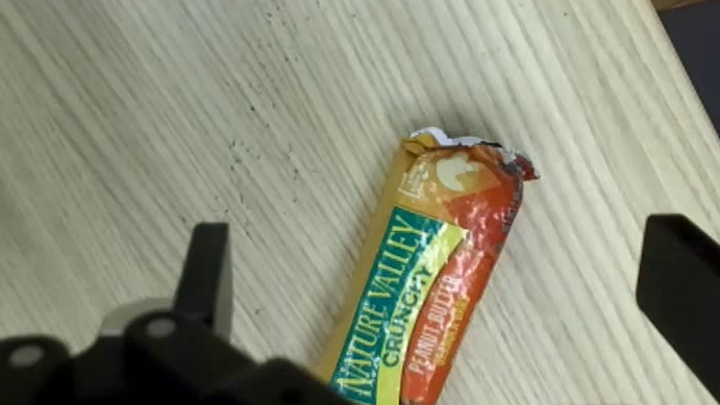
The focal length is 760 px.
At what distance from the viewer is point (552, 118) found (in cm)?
27.4

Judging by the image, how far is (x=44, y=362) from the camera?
0.339 ft

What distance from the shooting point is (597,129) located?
10.90 inches

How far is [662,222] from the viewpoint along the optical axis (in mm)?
160

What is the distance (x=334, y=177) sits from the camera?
10.58 inches

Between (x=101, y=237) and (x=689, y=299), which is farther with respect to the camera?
(x=101, y=237)

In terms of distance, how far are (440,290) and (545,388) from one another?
2.87 inches

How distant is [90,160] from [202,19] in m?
0.06

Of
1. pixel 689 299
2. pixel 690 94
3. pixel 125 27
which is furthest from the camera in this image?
pixel 690 94

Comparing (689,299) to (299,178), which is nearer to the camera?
(689,299)

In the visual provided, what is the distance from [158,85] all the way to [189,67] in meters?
0.01

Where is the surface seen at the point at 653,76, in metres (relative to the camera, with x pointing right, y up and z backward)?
(0.102, 0.044, -0.275)

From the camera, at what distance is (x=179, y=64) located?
0.25 m

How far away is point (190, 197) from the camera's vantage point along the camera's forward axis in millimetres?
263

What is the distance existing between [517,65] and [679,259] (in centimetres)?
13.1

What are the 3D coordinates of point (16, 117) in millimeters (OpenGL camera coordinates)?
(-117, 29, -250)

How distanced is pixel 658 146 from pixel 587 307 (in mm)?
63

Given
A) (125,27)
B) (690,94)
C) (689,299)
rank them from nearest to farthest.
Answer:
(689,299) < (125,27) < (690,94)

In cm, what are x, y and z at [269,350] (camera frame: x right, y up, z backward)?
(-3.3, -5.4, -27.9)

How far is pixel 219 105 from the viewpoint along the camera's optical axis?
0.846ft

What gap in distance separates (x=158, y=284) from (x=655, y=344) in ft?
0.60

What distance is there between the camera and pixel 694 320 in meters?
0.15
